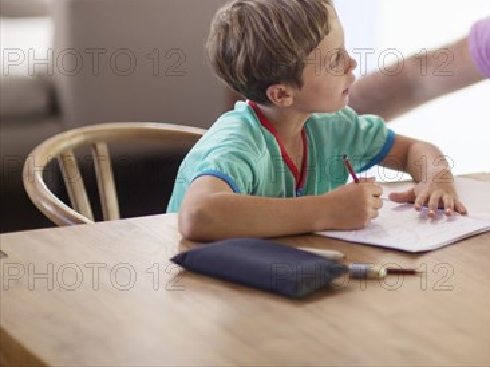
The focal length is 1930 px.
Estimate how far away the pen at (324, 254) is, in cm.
246.1
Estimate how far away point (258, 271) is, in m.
2.400
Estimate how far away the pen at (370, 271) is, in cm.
243.3
